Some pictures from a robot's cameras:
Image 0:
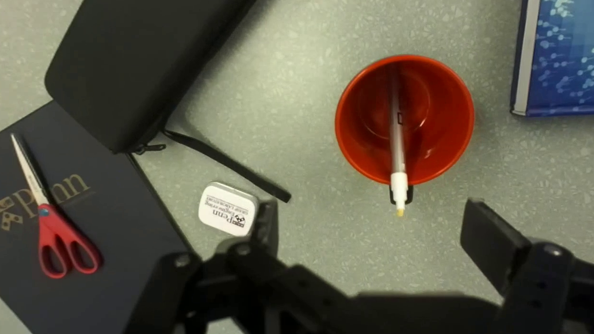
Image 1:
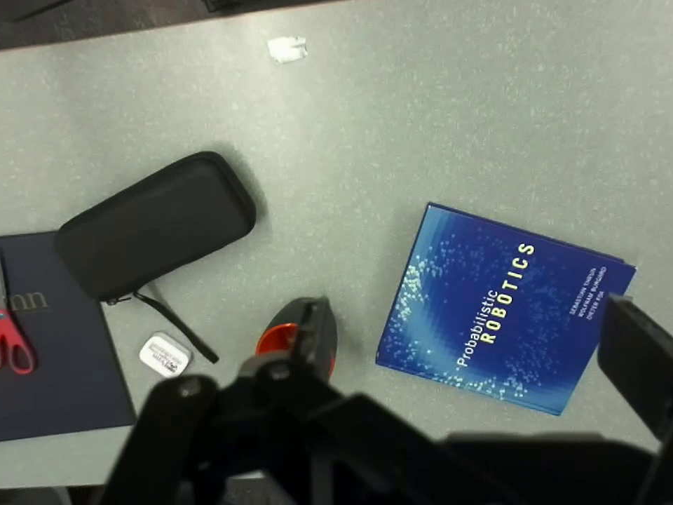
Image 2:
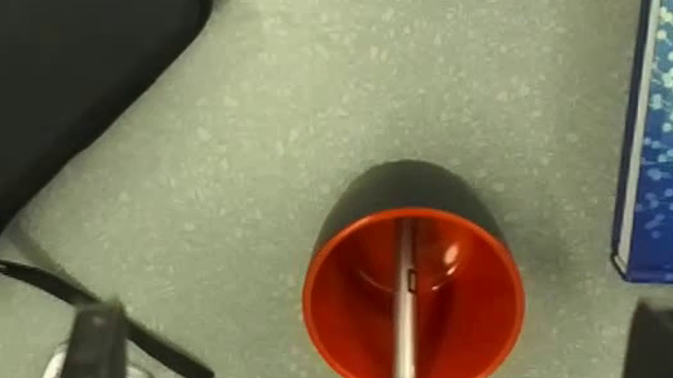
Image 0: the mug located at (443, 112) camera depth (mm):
268
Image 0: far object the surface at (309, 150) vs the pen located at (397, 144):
surface at (309, 150)
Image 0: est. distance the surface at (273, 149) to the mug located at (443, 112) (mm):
158
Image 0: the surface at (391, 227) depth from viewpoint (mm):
349
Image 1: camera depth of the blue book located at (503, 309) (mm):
574
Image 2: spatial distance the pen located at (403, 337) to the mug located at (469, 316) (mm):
43
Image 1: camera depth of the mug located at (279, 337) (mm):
611
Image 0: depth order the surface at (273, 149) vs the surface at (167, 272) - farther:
surface at (273, 149)
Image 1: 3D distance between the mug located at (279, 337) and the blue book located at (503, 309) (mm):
262
